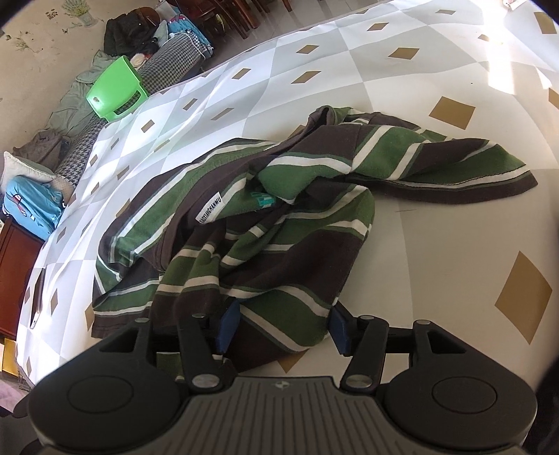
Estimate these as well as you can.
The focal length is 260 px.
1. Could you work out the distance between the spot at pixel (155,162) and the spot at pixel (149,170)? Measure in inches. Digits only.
0.7
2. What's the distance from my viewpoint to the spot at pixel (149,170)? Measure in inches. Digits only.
16.6
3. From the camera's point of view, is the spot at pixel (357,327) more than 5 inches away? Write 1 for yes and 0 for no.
0
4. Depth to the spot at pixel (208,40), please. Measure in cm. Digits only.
148.3
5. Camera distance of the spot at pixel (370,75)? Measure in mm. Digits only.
278
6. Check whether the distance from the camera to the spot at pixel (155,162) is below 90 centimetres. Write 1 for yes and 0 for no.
1
